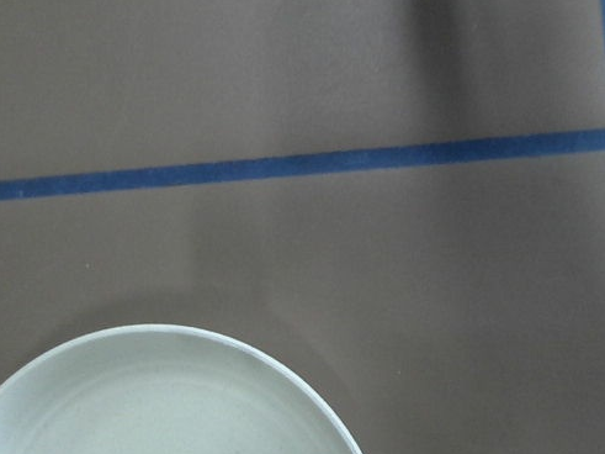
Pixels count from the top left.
please estimate depth for point (319,275)
Measure in centimetres. Answer in JSON.

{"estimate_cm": 26.2}

Can you measure point (223,315) to point (604,265), in centimetres? Answer in JSON.

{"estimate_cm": 17.3}

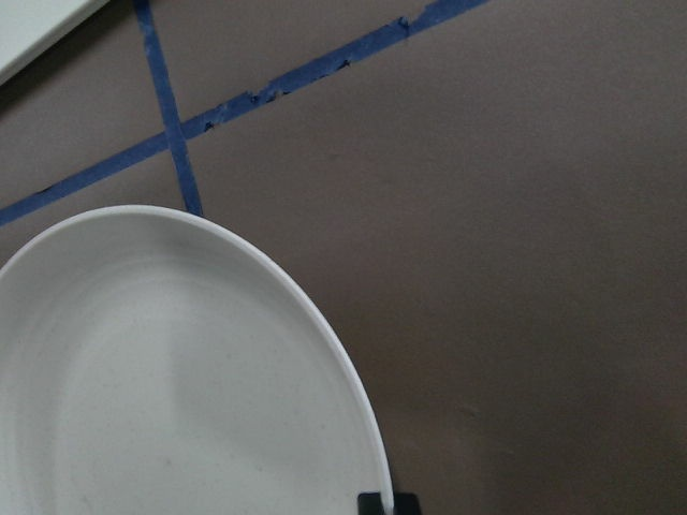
please estimate depth for point (602,444)
Measure in centimetres. Answer in JSON.

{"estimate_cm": 18.8}

Can you measure point (629,135) to point (602,444), in centimetres? Answer in JSON.

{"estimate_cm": 11.8}

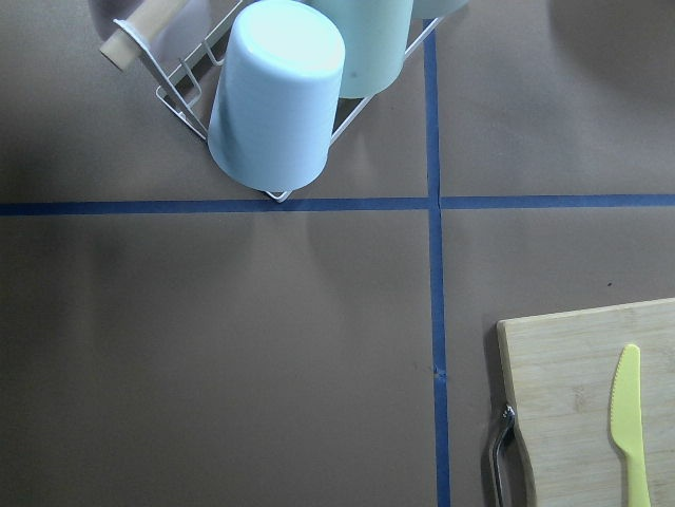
please estimate depth for point (476,125)
Measure in centimetres. Answer in JSON.

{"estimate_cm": 38.9}

Can you measure point (476,125) to point (261,374), in centimetres? Answer in JSON.

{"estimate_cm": 25.6}

